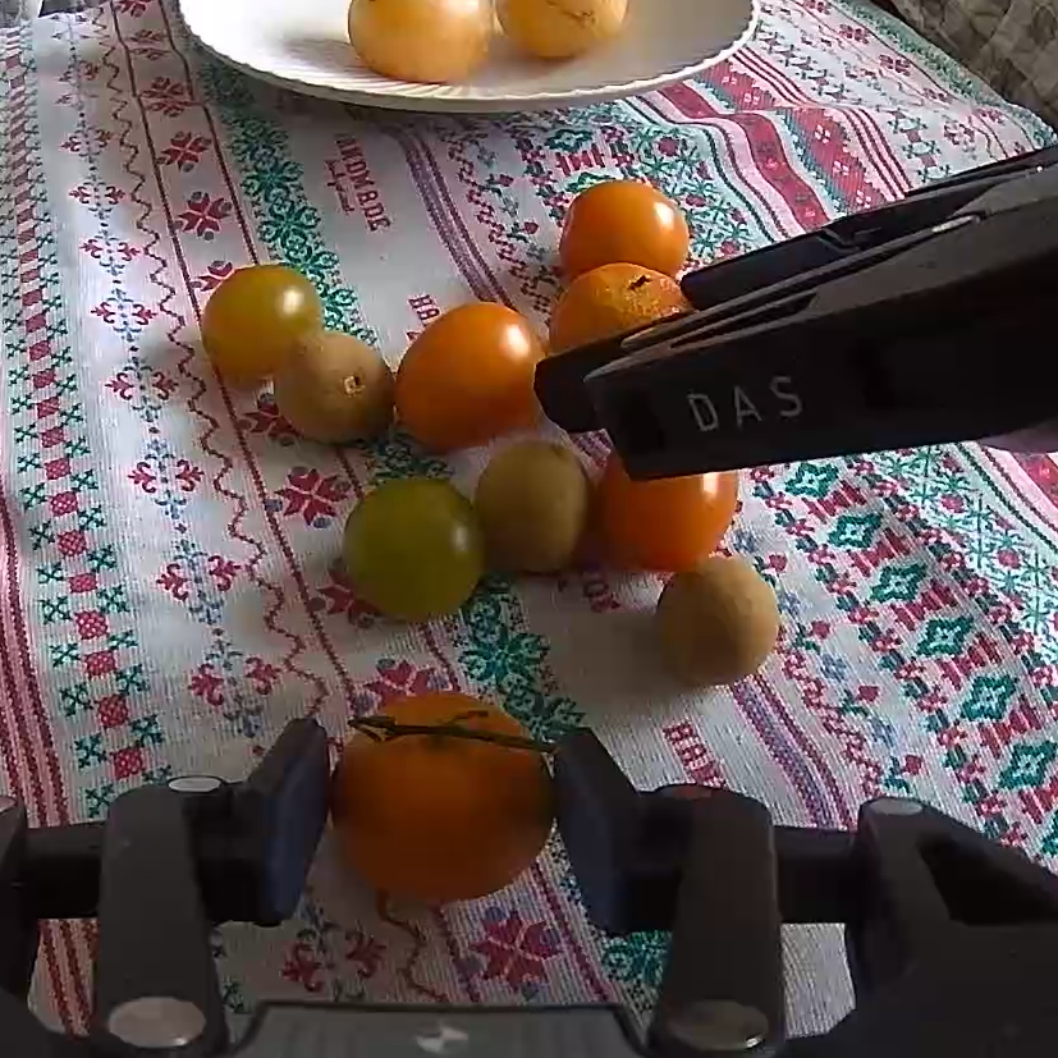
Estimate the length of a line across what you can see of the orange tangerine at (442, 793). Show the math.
Real size ≈ 3.3 cm
Endpoints: (442, 694), (442, 903)
Apparent size = 903 − 694 = 209 px
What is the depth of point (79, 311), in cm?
24.6
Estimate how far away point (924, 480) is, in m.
0.23
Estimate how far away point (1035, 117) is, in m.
0.33
